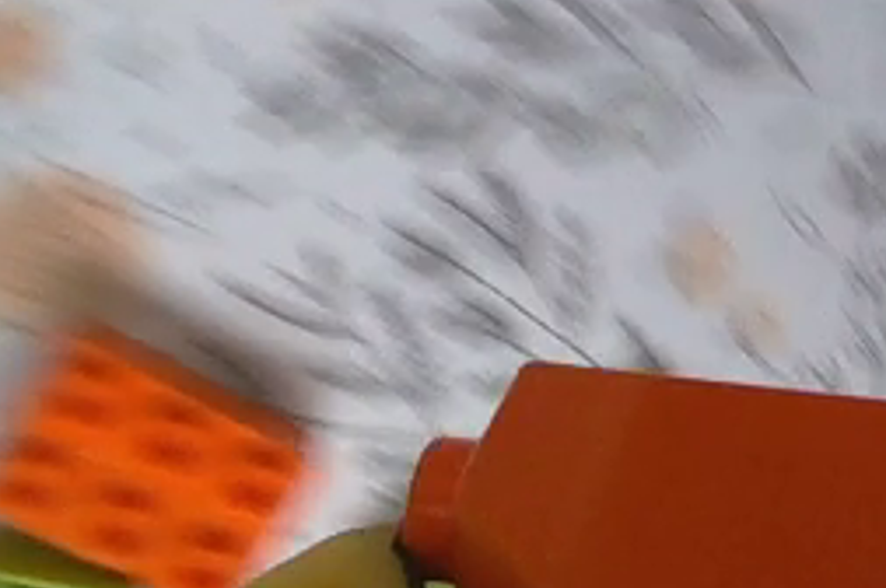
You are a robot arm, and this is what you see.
Question: I'm curious, is the small orange plastic brick at (x=145, y=467) wider than 1 in? Reply YES or NO.
Answer: YES

Question: The camera is staying still. Which way should the small orange plastic brick at (x=145, y=467) move so it's centred from side to side in the photo?
Answer: right

